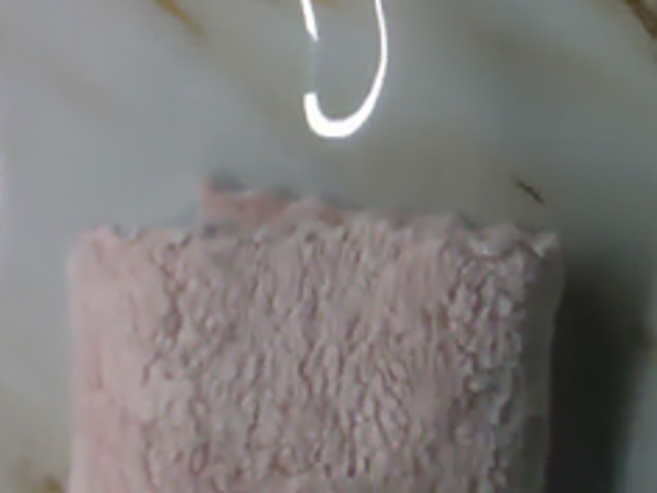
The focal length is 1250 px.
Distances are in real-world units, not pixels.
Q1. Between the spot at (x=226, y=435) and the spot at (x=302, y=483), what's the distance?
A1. ~18 mm

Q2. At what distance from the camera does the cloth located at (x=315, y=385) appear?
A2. ~265 mm

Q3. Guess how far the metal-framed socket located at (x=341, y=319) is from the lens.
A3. Not in view

